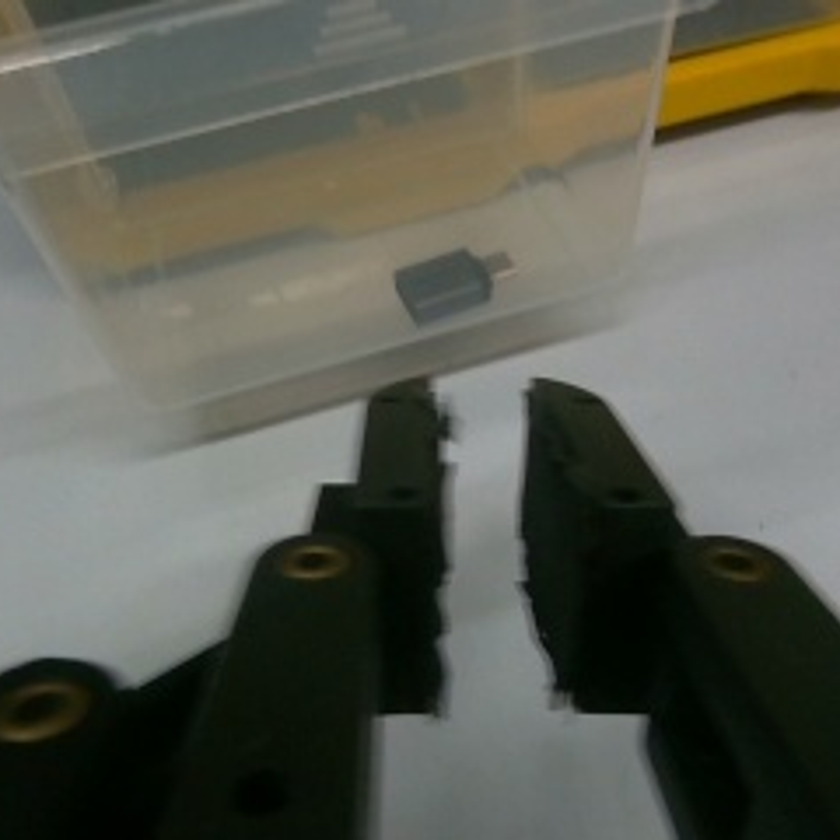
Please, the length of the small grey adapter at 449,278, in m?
Measured along its longest side, the small grey adapter at 449,278 is about 0.025m.
